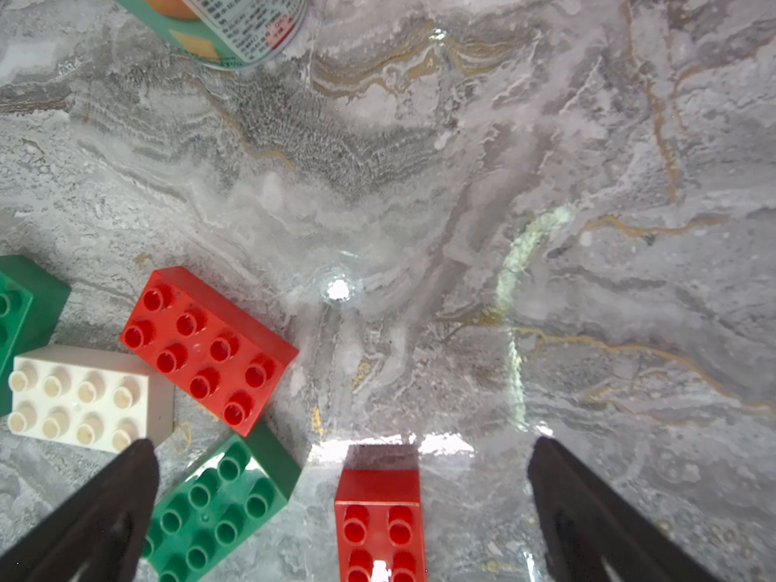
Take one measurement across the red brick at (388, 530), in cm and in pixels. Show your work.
Actual size: about 3.1 cm
Opposite edges: (337, 535), (423, 528)
Apparent size = sqrt((423 - 337)^2 + (535 - 528)^2) = 86 px
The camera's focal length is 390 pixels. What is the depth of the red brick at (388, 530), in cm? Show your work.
Distance from the camera = focal length * actual size / apparent size = 390 * 3.1 / 86 = 14.1 cm
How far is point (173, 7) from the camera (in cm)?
11.4
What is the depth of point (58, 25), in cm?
17.8
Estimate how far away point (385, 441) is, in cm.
15.8
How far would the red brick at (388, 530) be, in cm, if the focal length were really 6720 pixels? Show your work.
Distance from the camera = focal length * actual size / apparent size = 6720 * 3.1 / 86 = 242.2 cm
